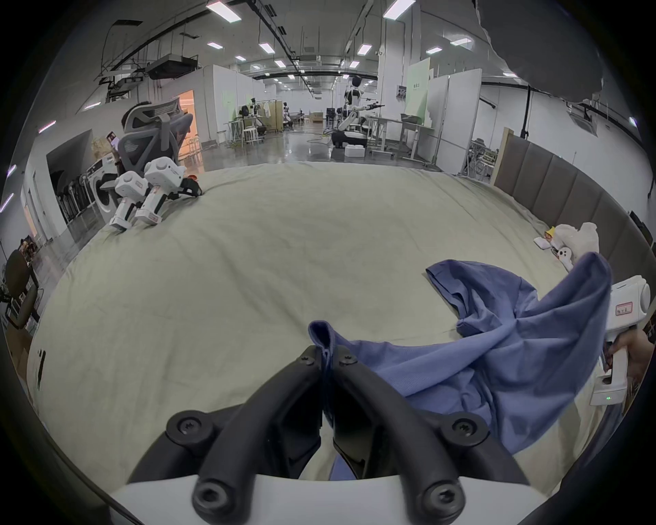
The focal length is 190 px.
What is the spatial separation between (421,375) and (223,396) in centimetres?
19.0

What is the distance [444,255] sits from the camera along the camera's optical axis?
0.322 meters

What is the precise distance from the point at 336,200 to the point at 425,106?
3.605 m

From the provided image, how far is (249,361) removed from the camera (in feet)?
0.578

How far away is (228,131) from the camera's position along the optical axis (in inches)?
179.21

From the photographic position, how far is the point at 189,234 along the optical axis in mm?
348

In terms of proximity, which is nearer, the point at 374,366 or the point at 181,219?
the point at 374,366

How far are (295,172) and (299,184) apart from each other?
14.4 centimetres

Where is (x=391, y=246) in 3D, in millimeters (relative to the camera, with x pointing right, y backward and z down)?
(112, -331, -29)

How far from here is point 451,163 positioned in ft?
7.366

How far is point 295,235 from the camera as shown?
0.346 metres

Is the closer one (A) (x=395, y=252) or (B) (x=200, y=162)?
(A) (x=395, y=252)

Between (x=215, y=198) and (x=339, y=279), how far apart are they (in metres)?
0.459

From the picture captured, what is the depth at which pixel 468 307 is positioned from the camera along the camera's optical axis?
22.6 cm

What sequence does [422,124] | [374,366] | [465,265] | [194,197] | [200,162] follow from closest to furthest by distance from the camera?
1. [374,366]
2. [465,265]
3. [194,197]
4. [422,124]
5. [200,162]

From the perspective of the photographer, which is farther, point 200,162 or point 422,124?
point 200,162

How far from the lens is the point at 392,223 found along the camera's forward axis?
1.286ft

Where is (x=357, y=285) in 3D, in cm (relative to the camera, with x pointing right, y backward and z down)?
(4.0, -26.3, 3.0)

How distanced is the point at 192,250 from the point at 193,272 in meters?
0.068

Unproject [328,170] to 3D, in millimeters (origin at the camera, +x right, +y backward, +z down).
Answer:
(-1, -664, -343)

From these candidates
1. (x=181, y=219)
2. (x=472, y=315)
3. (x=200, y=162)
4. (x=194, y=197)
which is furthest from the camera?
(x=200, y=162)

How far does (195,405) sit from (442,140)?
3.702 meters

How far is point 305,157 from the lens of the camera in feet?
9.628
